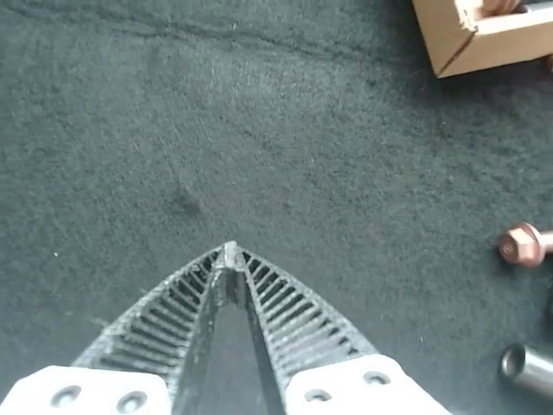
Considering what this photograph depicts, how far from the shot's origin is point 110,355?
84mm

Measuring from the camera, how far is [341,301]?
18.0cm

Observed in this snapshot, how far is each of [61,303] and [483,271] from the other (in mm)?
194

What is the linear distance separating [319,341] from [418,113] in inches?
5.88

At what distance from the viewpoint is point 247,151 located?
194 mm

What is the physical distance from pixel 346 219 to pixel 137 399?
134 millimetres

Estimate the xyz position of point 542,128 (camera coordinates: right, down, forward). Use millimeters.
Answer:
(138, -36, 198)

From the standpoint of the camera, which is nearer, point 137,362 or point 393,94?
point 137,362

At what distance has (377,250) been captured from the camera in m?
0.185

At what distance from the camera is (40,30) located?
8.19 inches

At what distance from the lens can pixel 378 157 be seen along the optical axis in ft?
0.640

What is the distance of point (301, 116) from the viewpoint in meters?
0.199

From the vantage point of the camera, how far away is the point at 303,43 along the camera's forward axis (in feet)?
0.680

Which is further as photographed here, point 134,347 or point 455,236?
point 455,236

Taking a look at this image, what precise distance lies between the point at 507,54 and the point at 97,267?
0.217 m

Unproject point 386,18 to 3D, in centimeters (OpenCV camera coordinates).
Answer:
(6.3, -9.7, 21.0)

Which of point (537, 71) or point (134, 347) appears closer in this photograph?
point (134, 347)

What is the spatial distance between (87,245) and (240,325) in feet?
0.265

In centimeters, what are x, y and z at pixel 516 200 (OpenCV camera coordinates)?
(12.0, 0.0, 19.1)

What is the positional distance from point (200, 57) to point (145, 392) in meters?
0.173

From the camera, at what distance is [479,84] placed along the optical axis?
203 millimetres
